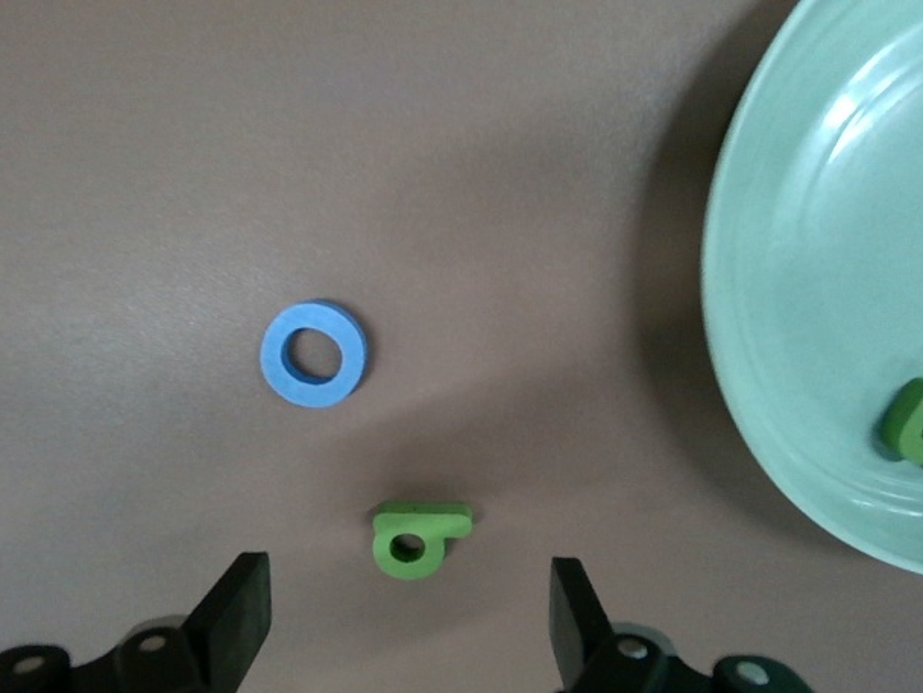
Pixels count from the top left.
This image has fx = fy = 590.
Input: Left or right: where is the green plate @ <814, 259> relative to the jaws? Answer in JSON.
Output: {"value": "right"}
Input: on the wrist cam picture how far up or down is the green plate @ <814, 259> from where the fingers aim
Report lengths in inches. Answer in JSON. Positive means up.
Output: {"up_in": 4}
